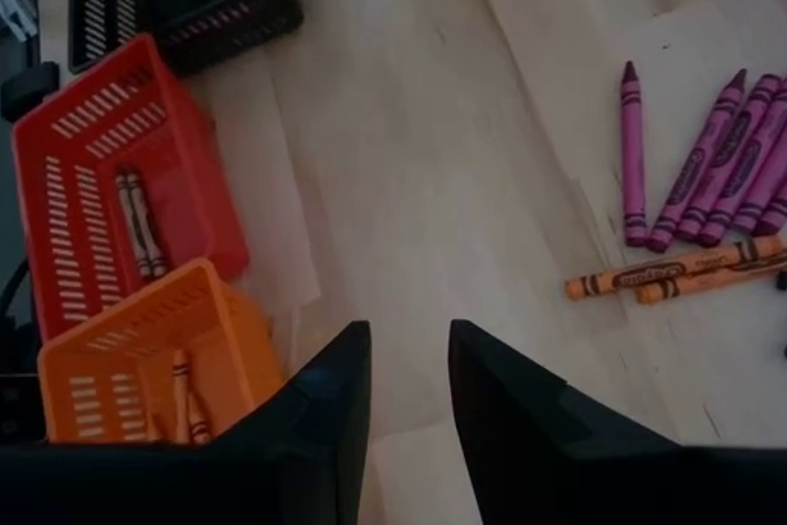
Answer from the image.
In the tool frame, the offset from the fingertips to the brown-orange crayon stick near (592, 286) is 9 cm right, 4 cm down and 11 cm forward.
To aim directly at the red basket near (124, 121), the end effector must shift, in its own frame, up.
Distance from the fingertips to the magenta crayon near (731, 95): 21 cm.
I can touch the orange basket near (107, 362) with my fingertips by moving 15 cm left, 10 cm down and 14 cm forward.
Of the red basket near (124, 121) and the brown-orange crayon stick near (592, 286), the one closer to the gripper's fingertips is the brown-orange crayon stick.
